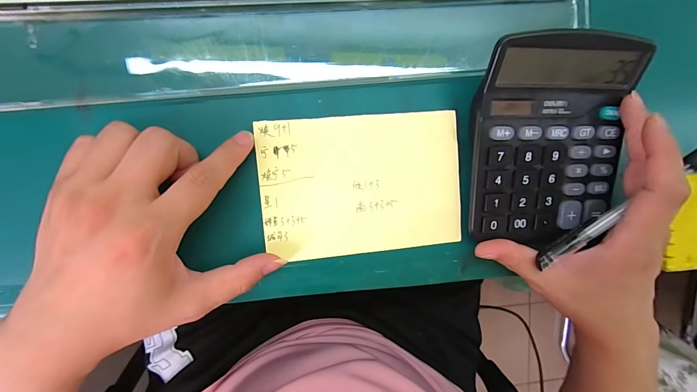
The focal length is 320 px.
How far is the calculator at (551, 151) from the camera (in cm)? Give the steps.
Opposite edges: (544, 29), (544, 246)
True size ~ 15.3 cm
Apparent size = 246 - 29 = 217 px
Distance = focal length * true size / apparent size = 320 * 15.3 / 217 = 22.6 cm
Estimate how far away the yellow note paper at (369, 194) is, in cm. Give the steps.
Opposite edges: (259, 185), (459, 185)
True size ~ 14.9 cm
Apparent size = 459 - 259 = 200 px
Distance = focal length * true size / apparent size = 320 * 14.9 / 200 = 23.8 cm
